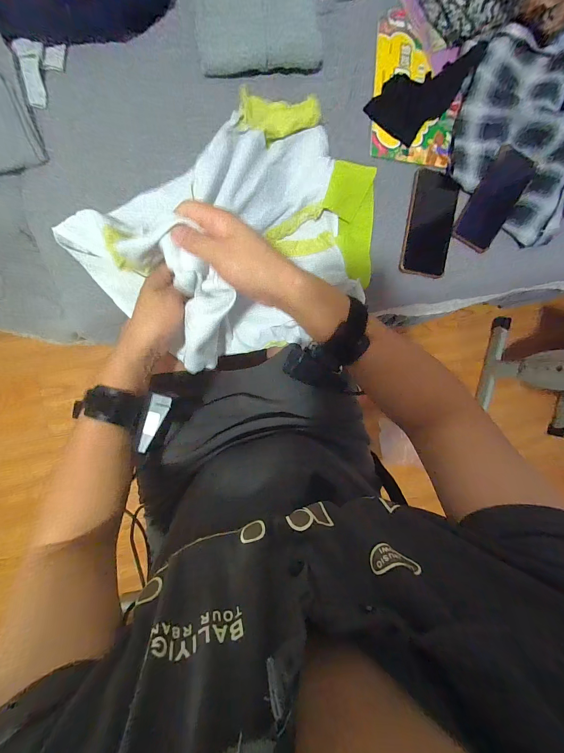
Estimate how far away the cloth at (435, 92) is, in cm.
47.0
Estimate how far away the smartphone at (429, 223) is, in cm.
50.1
